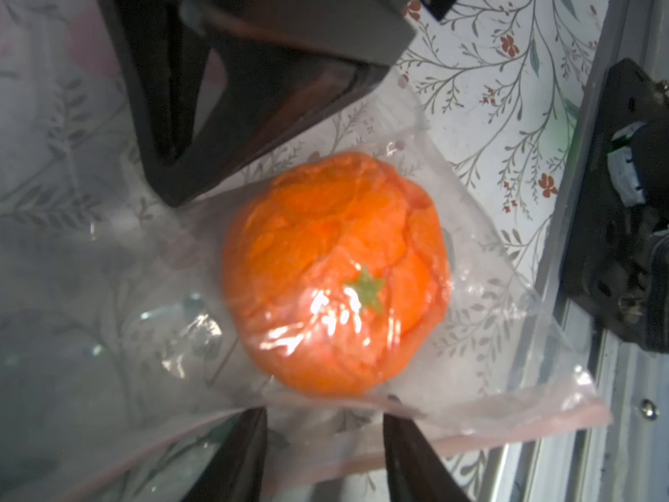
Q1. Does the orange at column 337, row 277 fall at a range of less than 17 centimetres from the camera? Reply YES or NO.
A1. YES.

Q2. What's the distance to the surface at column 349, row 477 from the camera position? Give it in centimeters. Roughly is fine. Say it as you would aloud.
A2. Ten centimetres.

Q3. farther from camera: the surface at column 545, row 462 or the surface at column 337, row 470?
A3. The surface at column 545, row 462.

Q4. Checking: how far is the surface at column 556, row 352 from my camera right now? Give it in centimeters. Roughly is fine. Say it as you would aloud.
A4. Fifteen centimetres.

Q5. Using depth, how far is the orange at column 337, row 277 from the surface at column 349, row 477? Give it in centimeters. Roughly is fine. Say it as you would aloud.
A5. Seven centimetres.

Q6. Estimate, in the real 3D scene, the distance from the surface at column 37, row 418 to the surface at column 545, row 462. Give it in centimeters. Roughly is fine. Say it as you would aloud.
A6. Twenty centimetres.

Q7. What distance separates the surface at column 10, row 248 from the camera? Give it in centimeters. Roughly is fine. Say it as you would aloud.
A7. Eight centimetres.

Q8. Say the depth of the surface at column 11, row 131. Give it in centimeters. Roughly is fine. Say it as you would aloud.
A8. Nine centimetres.

